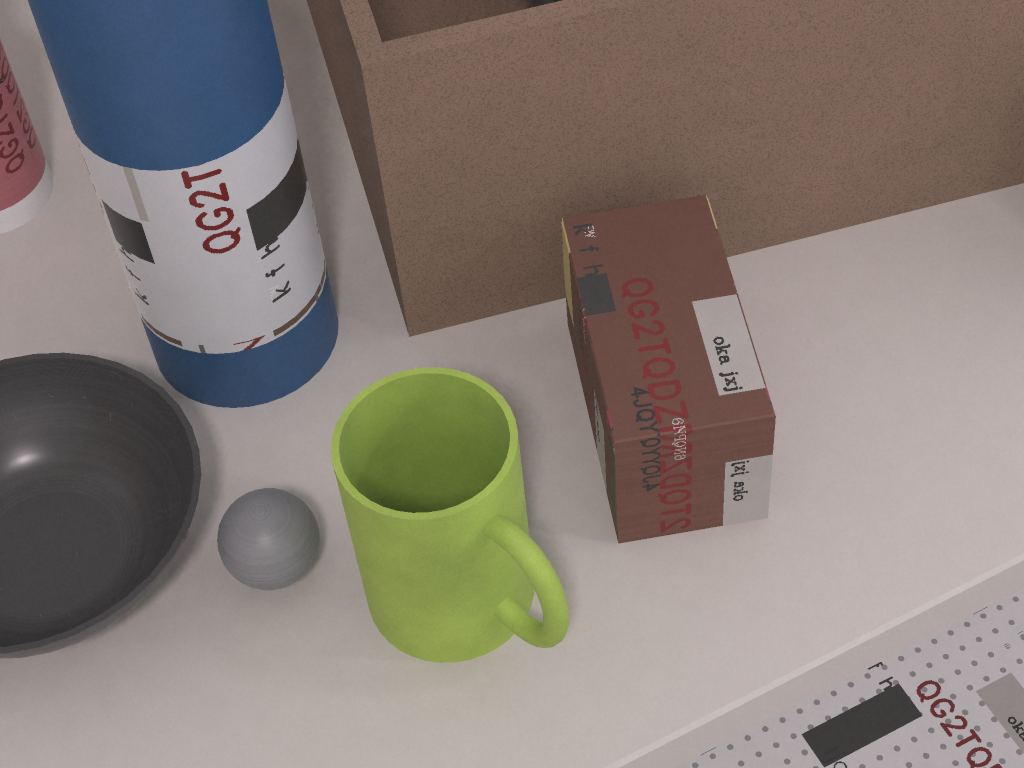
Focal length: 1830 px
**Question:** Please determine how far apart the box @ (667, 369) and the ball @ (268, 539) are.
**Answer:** about 17.7 centimeters

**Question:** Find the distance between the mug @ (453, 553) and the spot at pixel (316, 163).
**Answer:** about 31.2 centimeters

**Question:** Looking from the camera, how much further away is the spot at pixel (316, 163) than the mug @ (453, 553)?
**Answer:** about 24.5 centimeters

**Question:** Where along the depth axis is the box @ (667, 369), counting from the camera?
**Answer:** about 74.3 centimeters

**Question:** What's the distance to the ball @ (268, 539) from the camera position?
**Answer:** about 74.8 centimeters

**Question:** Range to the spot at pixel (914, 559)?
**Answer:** about 76.7 centimeters

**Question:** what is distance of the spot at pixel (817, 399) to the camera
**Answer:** about 82.1 centimeters

